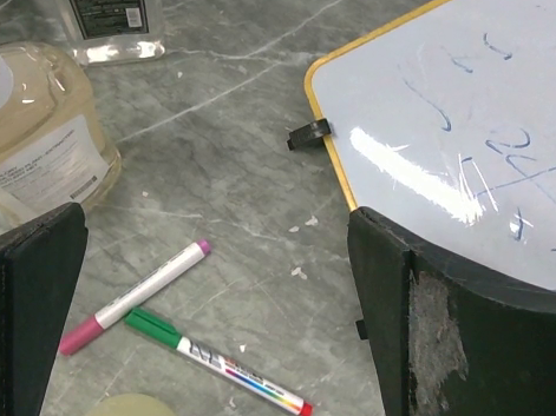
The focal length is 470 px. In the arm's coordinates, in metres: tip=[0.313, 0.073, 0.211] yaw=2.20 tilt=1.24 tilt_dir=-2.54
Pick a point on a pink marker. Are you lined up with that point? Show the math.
Pink marker: pixel (111, 314)
Spot straight below the gripper: (208, 277)
Error right in the picture: about -0.066 m
Error up in the picture: about -0.026 m
Picture right, in the arm's axes = (cos(yaw), sin(yaw)) = (cos(2.20), sin(2.20)) = (-0.589, 0.808)
Picture up, in the arm's axes = (-sin(yaw), cos(yaw)) = (-0.808, -0.589)
Move = error right * picture right + error up * picture up = -0.066 * (-0.589, 0.808) + (-0.026) * (-0.808, -0.589) = (0.060, -0.038) m
Target = tip + move = (0.313, 0.073) + (0.060, -0.038) = (0.373, 0.035) m
Distance to move = sqrt(0.060^2 + (-0.038)^2) = 0.071 m
Lined up (within 0.02 m)? 0.071 >= 0.02, so no
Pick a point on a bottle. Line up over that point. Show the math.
Bottle: pixel (4, 129)
Spot straight below the gripper: (208, 277)
Error right in the picture: about -0.097 m
Error up in the picture: about 0.048 m
Picture right, in the arm's axes = (cos(yaw), sin(yaw)) = (cos(2.20), sin(2.20)) = (-0.589, 0.808)
Picture up, in the arm's axes = (-sin(yaw), cos(yaw)) = (-0.808, -0.589)
Move = error right * picture right + error up * picture up = -0.097 * (-0.589, 0.808) + 0.048 * (-0.808, -0.589) = (0.018, -0.107) m
Target = tip + move = (0.313, 0.073) + (0.018, -0.107) = (0.331, -0.034) m
Distance to move = sqrt(0.018^2 + (-0.107)^2) = 0.109 m
Lined up before moving (within 0.02 m)? 0.109 >= 0.02, so no
